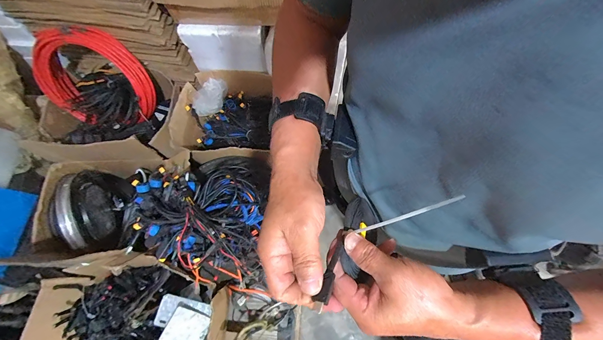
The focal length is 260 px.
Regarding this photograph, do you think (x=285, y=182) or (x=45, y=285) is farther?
(x=45, y=285)

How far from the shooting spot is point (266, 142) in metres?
1.07

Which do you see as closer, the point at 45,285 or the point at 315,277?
the point at 315,277

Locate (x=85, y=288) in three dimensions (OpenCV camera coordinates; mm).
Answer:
(-759, 415, 913)

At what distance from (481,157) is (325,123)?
166mm

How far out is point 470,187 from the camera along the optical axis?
201 mm

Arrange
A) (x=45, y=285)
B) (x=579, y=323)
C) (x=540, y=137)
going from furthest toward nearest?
(x=45, y=285)
(x=579, y=323)
(x=540, y=137)

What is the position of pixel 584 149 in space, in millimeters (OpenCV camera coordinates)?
(147, -10, 135)

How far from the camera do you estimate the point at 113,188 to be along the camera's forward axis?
0.96 m

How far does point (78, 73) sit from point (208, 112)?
55.8cm

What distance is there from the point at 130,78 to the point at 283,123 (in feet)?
2.92

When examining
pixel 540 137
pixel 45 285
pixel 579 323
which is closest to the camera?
pixel 540 137

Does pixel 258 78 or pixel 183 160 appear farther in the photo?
pixel 258 78

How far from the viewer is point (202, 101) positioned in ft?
3.36

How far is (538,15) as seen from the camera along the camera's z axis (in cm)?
12.7

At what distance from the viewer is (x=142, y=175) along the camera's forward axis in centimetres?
104.9

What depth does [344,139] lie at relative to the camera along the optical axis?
11.83 inches

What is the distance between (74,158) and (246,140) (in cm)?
60.5

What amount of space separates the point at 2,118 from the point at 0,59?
0.20 m

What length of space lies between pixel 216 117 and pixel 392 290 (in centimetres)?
104.2

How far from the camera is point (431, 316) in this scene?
0.716ft

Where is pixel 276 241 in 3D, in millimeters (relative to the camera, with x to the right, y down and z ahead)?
(-22, 63, 231)

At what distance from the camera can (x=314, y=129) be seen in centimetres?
28.8
